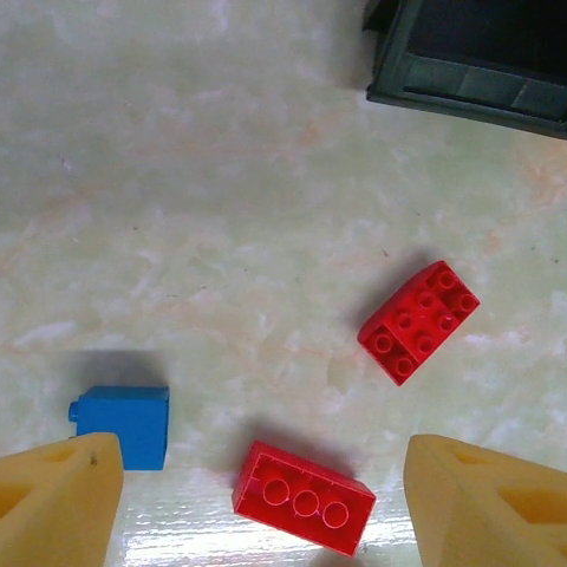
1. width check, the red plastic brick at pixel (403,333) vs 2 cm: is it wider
Yes.
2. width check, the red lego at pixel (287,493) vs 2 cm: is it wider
Yes.
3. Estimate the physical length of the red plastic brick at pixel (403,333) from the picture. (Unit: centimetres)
6.1
